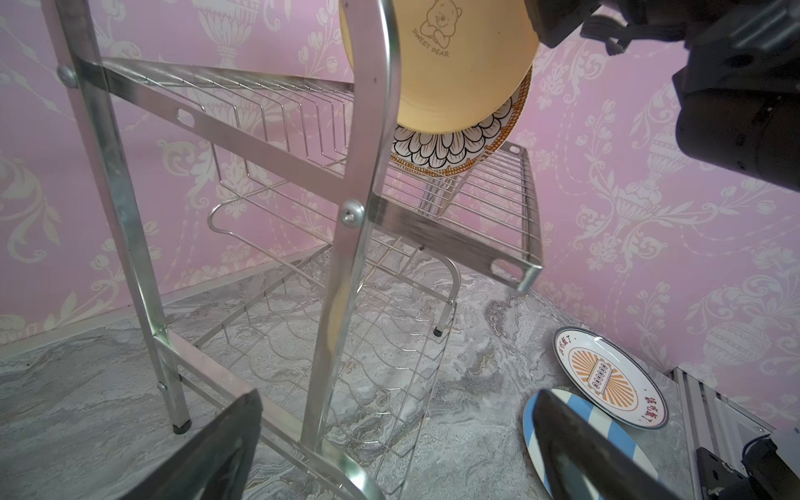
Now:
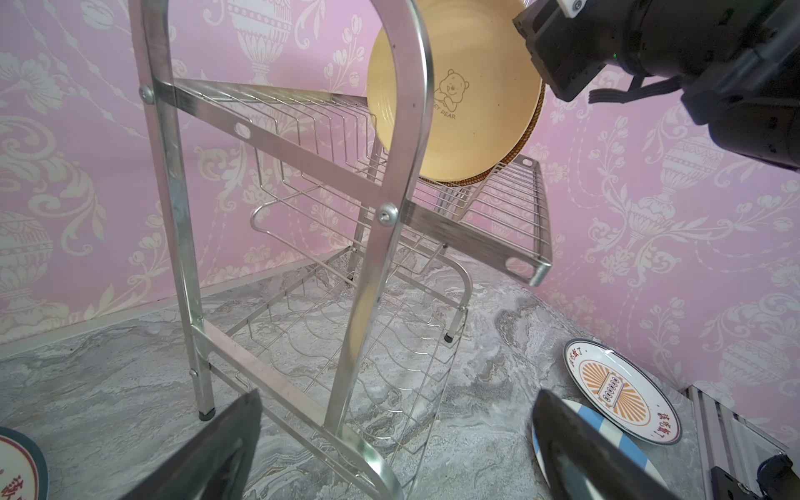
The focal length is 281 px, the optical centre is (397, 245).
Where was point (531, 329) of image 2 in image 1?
[521, 319]
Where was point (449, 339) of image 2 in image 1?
[438, 333]
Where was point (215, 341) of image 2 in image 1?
[181, 354]
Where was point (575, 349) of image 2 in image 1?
[564, 337]
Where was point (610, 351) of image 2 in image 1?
[599, 338]
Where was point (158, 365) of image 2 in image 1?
[127, 376]
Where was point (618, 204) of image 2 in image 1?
[605, 191]
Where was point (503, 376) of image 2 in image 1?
[493, 368]
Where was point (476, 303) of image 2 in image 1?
[465, 295]
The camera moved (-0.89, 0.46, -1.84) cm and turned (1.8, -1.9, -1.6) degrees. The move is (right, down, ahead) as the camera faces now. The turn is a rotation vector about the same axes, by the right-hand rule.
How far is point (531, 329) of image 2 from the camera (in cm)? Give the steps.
Same point in image 1: (521, 319)
Lens distortion: small
With the camera's turn undone = (521, 319) rotated by (-1.8, 1.9, 1.6) degrees = (531, 333)
Disparity in y = 333 - 329 = 4 px, too small to triangulate
Depth ≈ 63.3 cm
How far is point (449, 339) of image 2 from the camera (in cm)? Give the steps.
Same point in image 1: (438, 333)
Lens distortion: small
With the camera's turn undone = (438, 333) rotated by (-1.8, 1.9, 1.6) degrees = (445, 345)
Disparity in y = 345 - 339 = 6 px, too small to triangulate
Depth ≈ 53.2 cm
